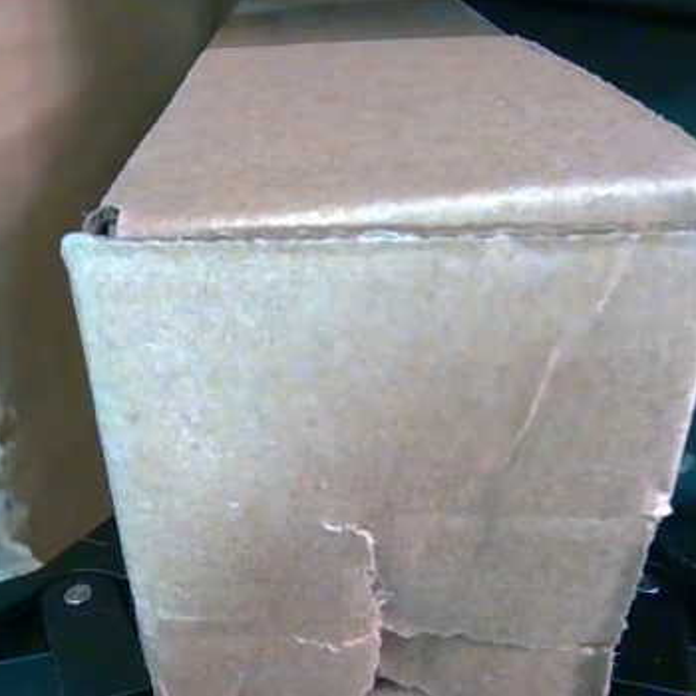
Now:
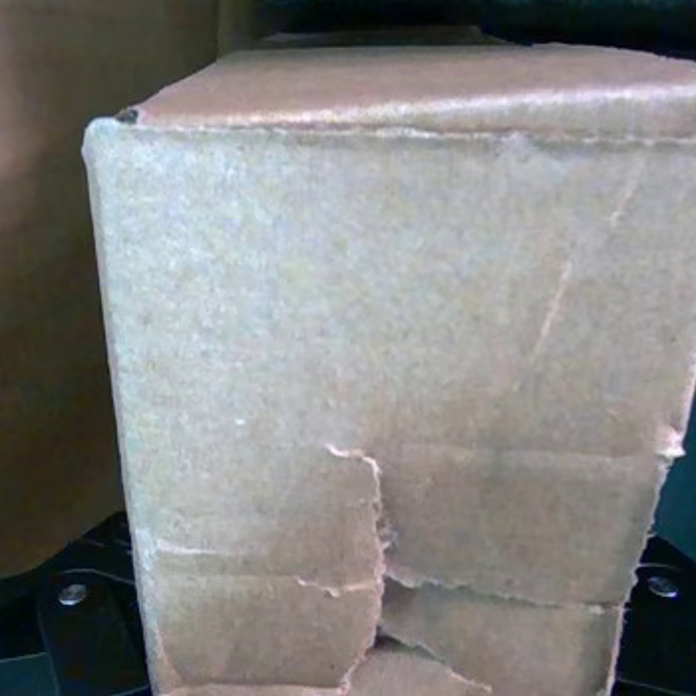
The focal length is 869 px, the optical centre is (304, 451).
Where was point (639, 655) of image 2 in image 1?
on the gripper
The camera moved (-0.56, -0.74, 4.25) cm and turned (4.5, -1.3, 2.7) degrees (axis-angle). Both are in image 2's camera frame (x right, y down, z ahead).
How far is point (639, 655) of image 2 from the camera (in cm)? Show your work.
Same point in image 1: it moves with the camera, so can't triangulate
Depth ≈ 10.8 cm
